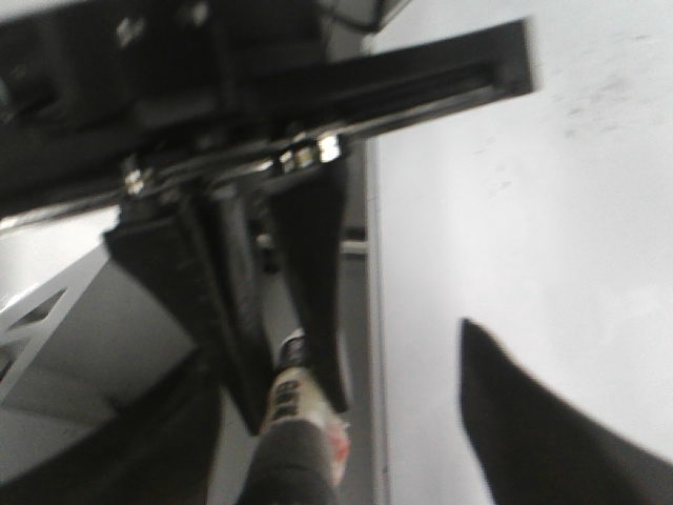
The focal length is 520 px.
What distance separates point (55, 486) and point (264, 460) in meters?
0.049

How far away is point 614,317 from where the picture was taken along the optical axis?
1.094 feet

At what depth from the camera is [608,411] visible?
1.040 ft

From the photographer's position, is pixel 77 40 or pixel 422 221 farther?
pixel 422 221

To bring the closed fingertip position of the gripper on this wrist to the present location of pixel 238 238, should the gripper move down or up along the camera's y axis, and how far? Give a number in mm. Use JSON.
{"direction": "up", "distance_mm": 33}

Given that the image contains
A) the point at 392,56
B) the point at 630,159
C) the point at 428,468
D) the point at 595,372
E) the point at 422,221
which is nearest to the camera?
the point at 392,56

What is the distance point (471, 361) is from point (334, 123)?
0.067 meters

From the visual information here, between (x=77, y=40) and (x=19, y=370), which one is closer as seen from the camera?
(x=77, y=40)

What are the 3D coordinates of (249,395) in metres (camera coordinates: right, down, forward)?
(-0.024, 0.045, 0.150)

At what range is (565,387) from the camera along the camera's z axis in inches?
13.49

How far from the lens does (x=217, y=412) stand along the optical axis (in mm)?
110

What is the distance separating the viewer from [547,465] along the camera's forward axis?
7.4cm

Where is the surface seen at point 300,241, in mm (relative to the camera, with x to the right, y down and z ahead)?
(-9, 0, 135)

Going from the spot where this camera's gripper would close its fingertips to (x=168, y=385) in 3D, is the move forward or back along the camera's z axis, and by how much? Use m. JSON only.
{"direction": "back", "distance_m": 0.024}

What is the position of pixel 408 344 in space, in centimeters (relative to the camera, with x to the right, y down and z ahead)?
(6.8, 9.4, 47.0)

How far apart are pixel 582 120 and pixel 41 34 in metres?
0.397

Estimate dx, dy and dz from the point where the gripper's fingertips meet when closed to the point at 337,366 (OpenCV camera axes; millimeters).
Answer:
(-2, 5, 34)

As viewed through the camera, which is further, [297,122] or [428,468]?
[428,468]

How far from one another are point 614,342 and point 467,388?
0.870 ft

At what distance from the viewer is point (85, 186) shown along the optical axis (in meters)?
0.135

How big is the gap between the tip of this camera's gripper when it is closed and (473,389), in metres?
0.028

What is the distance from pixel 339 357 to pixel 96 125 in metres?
0.088

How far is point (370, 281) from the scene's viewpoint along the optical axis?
0.545m

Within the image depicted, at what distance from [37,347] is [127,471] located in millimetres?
506

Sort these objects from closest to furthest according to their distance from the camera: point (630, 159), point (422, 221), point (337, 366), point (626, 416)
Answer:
point (337, 366) → point (626, 416) → point (630, 159) → point (422, 221)

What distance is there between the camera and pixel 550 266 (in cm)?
38.2

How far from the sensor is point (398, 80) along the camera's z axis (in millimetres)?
129
